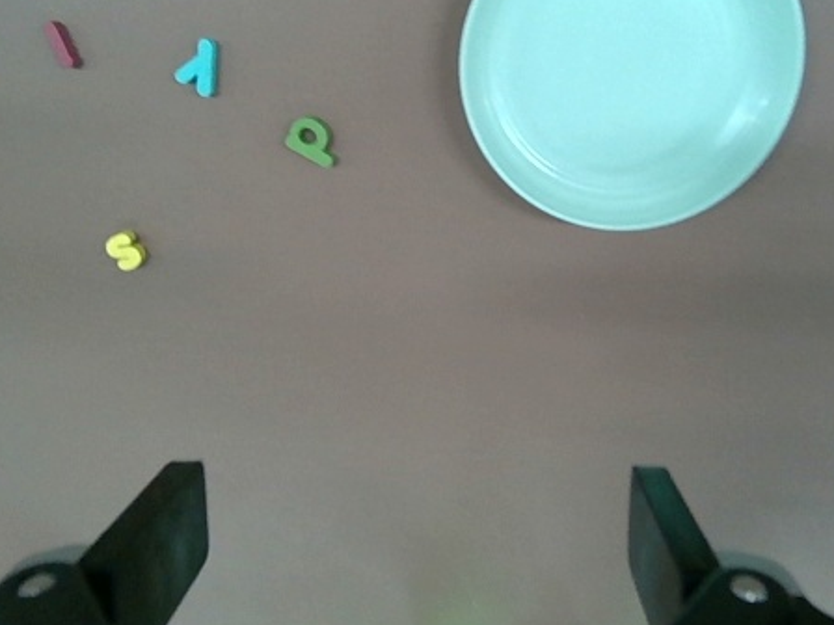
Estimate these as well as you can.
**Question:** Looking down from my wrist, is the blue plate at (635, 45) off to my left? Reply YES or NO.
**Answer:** NO

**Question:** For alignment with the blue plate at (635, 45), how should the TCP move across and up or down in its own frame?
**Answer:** right 11.2 cm, up 13.3 cm

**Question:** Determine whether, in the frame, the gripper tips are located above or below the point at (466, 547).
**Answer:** above

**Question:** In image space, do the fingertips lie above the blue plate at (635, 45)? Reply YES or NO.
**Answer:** NO

